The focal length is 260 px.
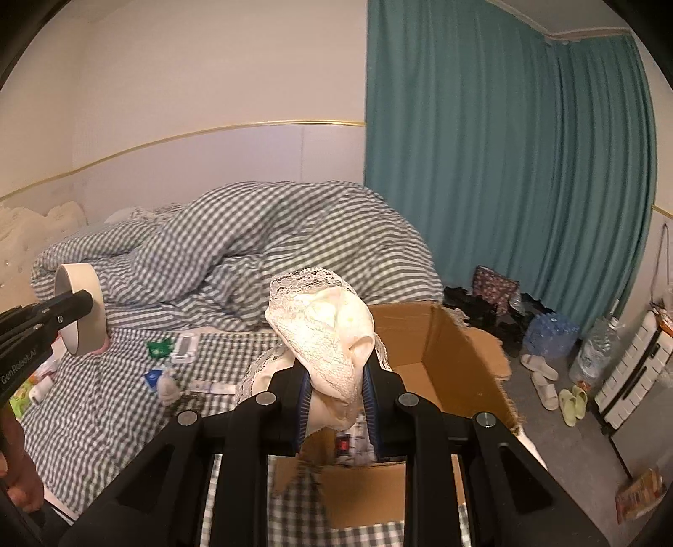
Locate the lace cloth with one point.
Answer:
(332, 333)

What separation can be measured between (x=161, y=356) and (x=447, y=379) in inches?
24.07

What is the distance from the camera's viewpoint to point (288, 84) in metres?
1.045

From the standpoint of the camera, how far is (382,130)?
4.089ft

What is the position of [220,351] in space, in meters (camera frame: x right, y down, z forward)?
(-0.266, 0.159, 0.539)

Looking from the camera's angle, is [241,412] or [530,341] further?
[530,341]

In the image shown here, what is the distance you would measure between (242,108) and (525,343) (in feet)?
7.123

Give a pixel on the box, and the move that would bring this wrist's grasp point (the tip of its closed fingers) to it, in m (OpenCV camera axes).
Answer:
(459,358), offset (0.188, 0.081, 0.228)

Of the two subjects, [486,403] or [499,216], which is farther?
[499,216]

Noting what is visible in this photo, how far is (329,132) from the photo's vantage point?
119.4 cm

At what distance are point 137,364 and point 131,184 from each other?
1.318 metres

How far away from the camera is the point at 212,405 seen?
405 millimetres

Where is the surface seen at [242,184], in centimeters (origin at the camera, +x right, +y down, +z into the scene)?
(-24.1, -24.8, 59.9)

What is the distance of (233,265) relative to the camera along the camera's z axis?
0.542m

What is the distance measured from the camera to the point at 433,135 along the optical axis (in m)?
1.265

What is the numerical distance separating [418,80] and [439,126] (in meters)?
0.310

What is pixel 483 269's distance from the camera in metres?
1.757

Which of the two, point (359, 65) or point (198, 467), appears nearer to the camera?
point (198, 467)

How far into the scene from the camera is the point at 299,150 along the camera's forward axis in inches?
48.21
